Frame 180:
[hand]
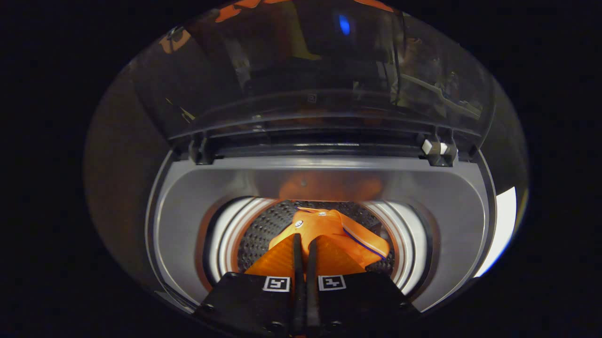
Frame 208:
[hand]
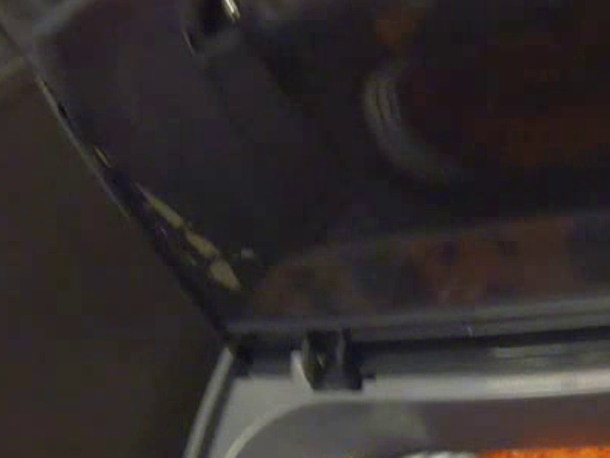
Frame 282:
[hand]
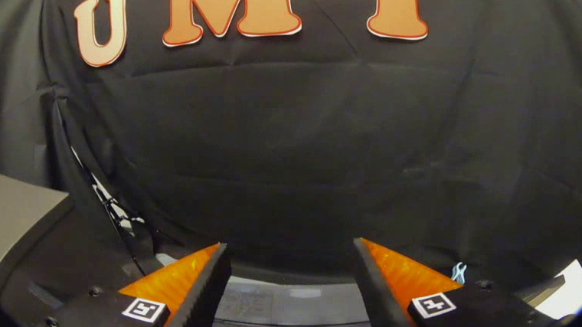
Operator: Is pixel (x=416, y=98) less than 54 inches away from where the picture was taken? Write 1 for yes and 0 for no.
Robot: 1
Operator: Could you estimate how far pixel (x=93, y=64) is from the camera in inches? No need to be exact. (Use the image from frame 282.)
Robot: 22 inches.
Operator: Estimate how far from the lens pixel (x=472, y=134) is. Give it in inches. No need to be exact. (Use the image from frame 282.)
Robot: 23 inches.
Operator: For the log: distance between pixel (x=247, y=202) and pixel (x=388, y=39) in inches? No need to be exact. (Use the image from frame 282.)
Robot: 27 inches.
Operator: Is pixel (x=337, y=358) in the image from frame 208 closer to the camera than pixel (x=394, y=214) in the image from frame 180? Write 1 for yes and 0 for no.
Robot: 0
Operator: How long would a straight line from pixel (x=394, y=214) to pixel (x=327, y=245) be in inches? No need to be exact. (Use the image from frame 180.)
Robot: 5 inches.
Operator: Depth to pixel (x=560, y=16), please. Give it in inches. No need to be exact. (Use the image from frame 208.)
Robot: 6 inches.
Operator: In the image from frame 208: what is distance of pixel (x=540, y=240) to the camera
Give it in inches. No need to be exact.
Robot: 8 inches.
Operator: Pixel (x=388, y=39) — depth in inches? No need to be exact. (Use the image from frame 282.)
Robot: 20 inches.
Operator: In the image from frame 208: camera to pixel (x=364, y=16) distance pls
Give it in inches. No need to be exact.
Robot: 7 inches.
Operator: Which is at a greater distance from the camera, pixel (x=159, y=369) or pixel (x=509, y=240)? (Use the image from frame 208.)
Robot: Pixel (x=159, y=369).
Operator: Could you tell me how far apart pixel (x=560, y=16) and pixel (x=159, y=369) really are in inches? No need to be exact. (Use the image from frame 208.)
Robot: 12 inches.
